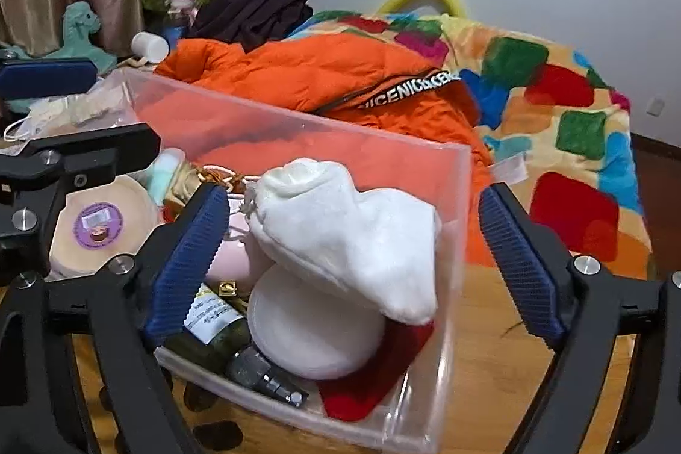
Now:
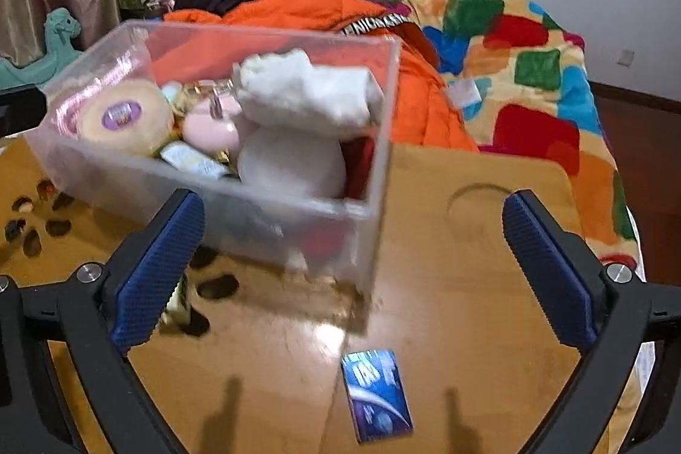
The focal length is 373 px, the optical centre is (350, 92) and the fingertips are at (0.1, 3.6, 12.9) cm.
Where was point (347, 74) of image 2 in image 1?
[404, 221]
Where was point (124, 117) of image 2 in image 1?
[101, 231]
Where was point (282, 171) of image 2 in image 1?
[304, 330]
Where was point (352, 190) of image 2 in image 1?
[392, 360]
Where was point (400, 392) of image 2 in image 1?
out of view
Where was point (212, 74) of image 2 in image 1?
[223, 142]
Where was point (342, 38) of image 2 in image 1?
[392, 137]
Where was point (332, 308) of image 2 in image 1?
out of view
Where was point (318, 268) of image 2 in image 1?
[340, 437]
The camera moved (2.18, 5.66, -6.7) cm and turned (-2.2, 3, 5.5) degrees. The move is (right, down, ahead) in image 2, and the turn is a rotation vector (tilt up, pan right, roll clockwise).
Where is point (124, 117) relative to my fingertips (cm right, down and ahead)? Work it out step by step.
Same point in image 1: (101, 231)
Lens distortion: too large to triangulate
Depth by eye ≈ 20.4 cm
Right of the camera ≈ -14.2 cm
Down from the camera ≈ 1.6 cm
Offset = (right, down, depth) - fingertips = (-14.2, 1.6, 20.4) - (0.1, 3.6, 12.9) = (-14.3, -2.0, 7.5) cm
Between the fingers? no
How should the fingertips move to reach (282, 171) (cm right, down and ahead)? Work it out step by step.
Same point in image 1: (304, 330)
Lens distortion: too large to triangulate
Depth by eye ≈ 20.9 cm
Right of the camera = (x - centre x) * depth / focal length = (282 - 350) * 20.9 / 373 = -3.8 cm
Down from the camera = (y - centre y) * depth / focal length = (171 - 92) * 20.9 / 373 = 4.4 cm
Offset = (right, down, depth) - fingertips = (-3.8, 4.4, 20.9) - (0.1, 3.6, 12.9) = (-3.9, 0.8, 8.0) cm
Between the fingers? no
